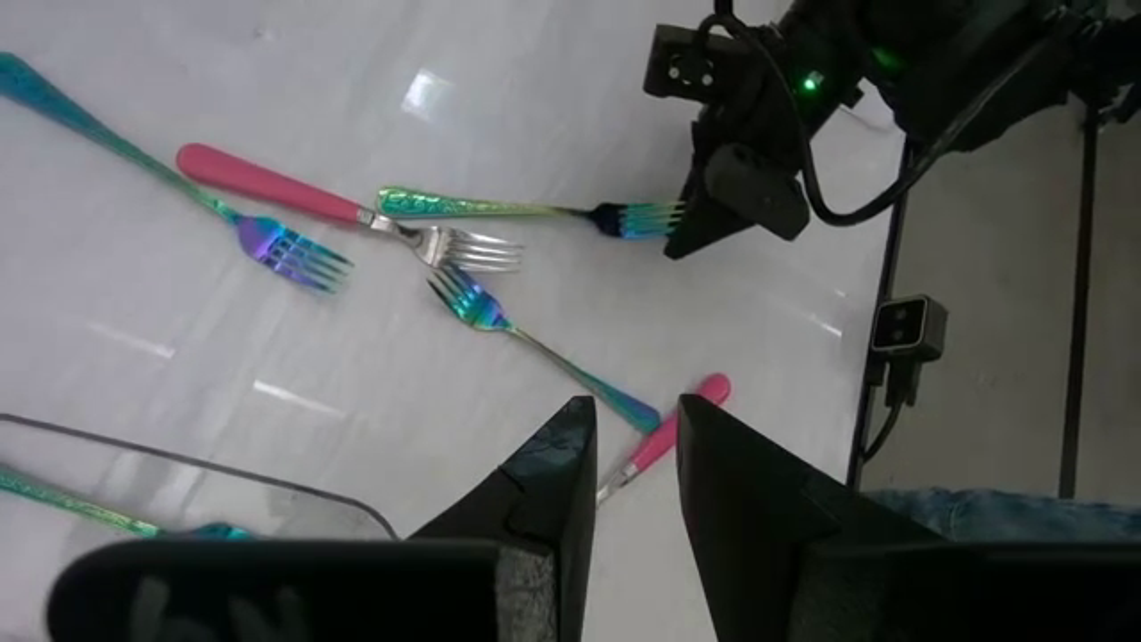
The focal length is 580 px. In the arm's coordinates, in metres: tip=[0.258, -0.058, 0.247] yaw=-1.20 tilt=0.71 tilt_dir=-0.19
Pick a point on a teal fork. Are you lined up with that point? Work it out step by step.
Teal fork: pixel (104, 516)
Spot straight below the gripper: (415, 454)
Offset right in the picture ≈ -0.142 m
Offset up in the picture ≈ -0.029 m
Picture right, in the arm's axes = (cos(yaw), sin(yaw)) = (cos(-1.20), sin(-1.20)) = (0.362, -0.932)
Picture up, in the arm's axes = (-sin(yaw), cos(yaw)) = (0.932, 0.362)
Move = offset right × picture right + offset up × picture up = -0.142 × (0.362, -0.932) + (-0.029) × (0.932, 0.362) = (-0.078, 0.122) m
Goal = tip + move = (0.258, -0.058) + (-0.078, 0.122) = (0.180, 0.064) m
Distance to move = √((-0.078)² + 0.122²) = 0.145 m
Lined up (within 0.02 m)? 0.145 ≥ 0.02, so no
